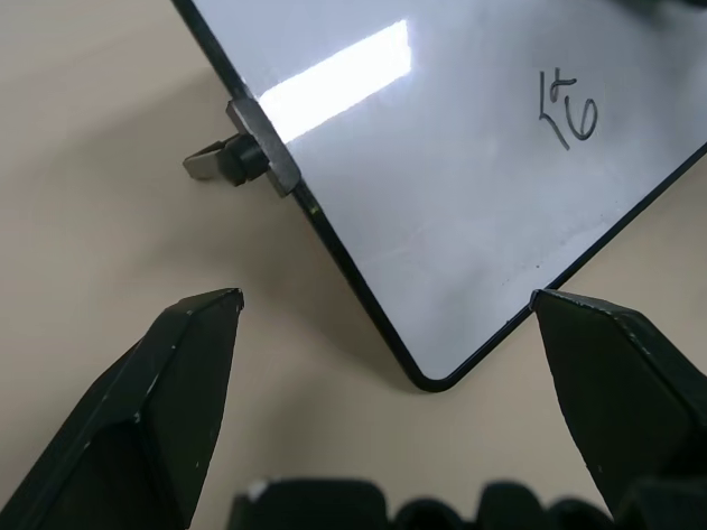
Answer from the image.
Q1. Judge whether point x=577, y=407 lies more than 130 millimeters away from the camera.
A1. no

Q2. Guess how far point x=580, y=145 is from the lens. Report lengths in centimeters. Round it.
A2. 16 centimeters

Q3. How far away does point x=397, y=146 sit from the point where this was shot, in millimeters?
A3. 134 millimeters

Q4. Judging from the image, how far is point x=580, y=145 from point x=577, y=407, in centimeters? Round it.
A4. 11 centimeters

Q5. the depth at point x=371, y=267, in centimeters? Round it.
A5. 13 centimeters

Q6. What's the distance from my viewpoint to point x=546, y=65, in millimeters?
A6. 154 millimeters

